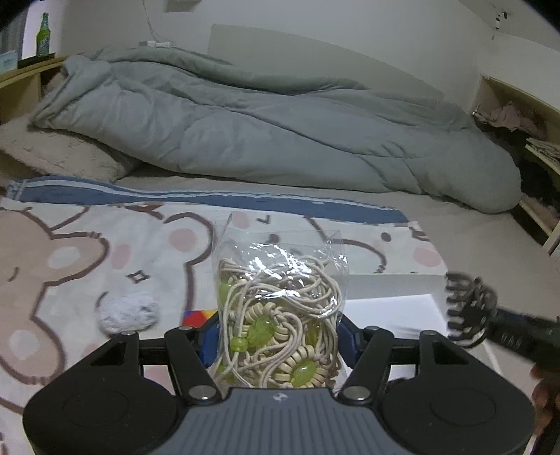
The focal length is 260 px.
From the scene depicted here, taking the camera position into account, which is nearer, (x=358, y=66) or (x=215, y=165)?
(x=215, y=165)

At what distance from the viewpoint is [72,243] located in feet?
1.130

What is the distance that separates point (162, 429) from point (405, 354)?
0.281 ft

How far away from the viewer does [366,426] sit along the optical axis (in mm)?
48

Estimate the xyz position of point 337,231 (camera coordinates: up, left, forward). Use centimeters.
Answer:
(4.8, -11.1, 49.1)

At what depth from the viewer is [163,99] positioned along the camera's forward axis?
521 millimetres

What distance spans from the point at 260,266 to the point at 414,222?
529mm

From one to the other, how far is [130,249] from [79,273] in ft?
0.314

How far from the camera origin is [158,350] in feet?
0.288

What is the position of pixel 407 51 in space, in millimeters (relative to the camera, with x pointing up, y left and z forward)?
(954, -598, 825)

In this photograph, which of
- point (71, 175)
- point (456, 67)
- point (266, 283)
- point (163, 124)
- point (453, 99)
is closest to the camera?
point (266, 283)

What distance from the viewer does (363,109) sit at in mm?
783

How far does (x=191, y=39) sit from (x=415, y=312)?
45.87 inches

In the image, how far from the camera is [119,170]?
0.523m

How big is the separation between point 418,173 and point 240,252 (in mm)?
757

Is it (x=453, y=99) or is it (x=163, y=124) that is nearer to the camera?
(x=163, y=124)

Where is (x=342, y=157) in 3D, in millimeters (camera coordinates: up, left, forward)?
(258, -163, 637)

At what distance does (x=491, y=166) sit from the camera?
78.2cm

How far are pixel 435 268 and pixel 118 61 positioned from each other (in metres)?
1.009

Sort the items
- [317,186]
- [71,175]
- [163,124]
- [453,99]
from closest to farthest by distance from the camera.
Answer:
[71,175] < [163,124] < [317,186] < [453,99]

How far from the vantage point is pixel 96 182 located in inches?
17.22

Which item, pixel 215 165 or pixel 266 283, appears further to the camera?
pixel 215 165

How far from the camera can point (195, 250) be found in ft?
1.283
